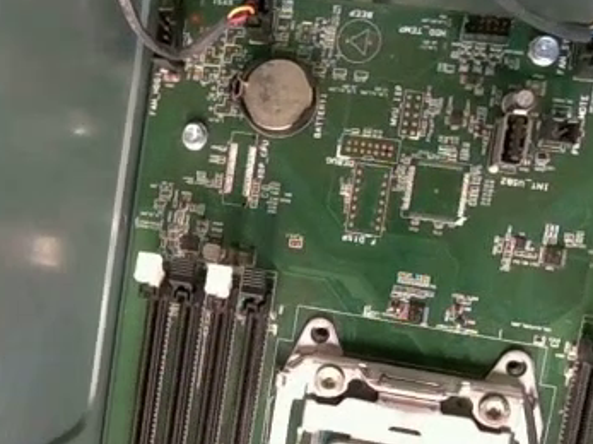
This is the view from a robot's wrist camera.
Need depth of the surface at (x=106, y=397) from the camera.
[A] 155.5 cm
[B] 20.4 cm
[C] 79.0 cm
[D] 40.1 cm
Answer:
[B] 20.4 cm
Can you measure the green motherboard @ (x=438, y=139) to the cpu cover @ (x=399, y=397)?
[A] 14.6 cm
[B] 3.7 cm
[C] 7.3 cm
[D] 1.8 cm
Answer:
[C] 7.3 cm
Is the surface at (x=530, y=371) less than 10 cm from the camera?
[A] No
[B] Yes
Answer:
[A] No
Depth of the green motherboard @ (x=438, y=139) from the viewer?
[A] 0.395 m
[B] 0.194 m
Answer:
[B] 0.194 m
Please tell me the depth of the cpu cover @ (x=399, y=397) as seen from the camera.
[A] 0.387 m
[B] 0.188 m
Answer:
[B] 0.188 m
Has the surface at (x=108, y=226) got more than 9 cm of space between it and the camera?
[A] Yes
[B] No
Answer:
[A] Yes
